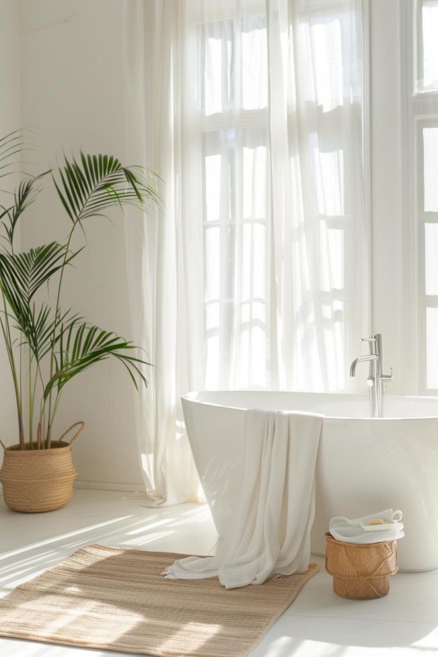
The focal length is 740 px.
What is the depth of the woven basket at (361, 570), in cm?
249.8
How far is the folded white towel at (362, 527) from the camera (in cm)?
257.8
